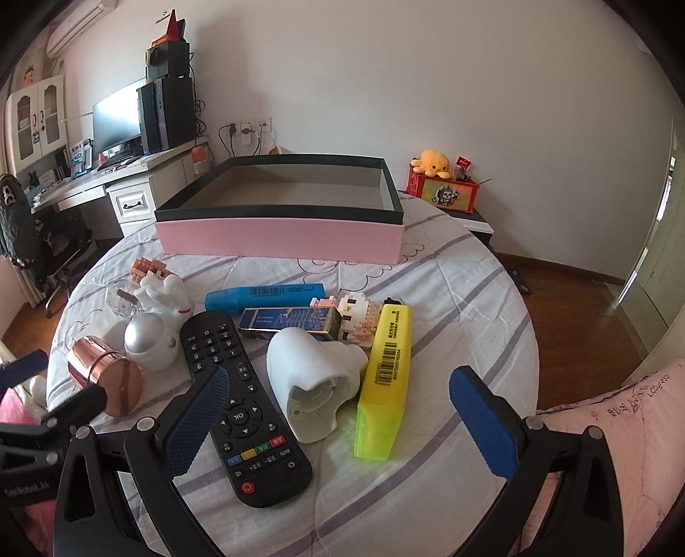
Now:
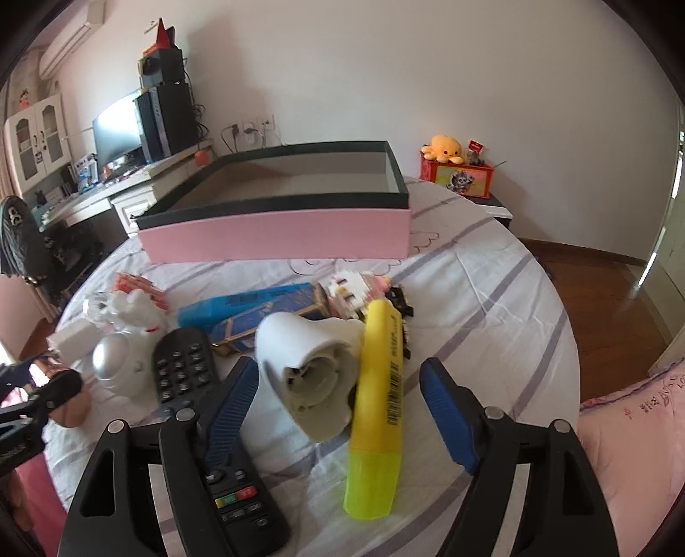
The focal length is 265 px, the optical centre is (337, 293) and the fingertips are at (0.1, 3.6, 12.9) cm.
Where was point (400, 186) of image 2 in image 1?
[395, 204]
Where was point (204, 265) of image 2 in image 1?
[219, 258]
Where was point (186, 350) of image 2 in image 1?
[215, 329]
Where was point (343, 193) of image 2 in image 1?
[349, 209]
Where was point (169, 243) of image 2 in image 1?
[185, 236]
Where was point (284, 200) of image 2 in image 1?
[293, 208]
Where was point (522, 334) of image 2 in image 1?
[489, 330]
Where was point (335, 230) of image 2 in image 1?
[339, 238]
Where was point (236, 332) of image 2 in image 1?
[257, 325]
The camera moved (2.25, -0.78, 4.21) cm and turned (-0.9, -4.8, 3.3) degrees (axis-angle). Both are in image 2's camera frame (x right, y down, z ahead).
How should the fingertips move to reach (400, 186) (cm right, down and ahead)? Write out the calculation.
In image 1: (395, 204)
Lens distortion: too large to triangulate
Depth by eye ≈ 21.7 cm
Right of the camera ≈ 5.7 cm
Down from the camera ≈ -9.5 cm
Offset = (right, down, depth) - fingertips = (5.7, -9.5, 21.7) - (0.1, 3.6, 12.9) = (5.6, -13.1, 8.8) cm
Is that point where the fingertips would close? no
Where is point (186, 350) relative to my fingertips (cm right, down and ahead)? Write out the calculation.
In image 1: (215, 329)
Lens distortion: too large to triangulate
Depth by eye ≈ 14.6 cm
Right of the camera ≈ -9.6 cm
Down from the camera ≈ 3.6 cm
Offset = (right, down, depth) - fingertips = (-9.6, 3.6, 14.6) - (0.1, 3.6, 12.9) = (-9.7, 0.0, 1.7) cm
Is that point where the fingertips would close? no
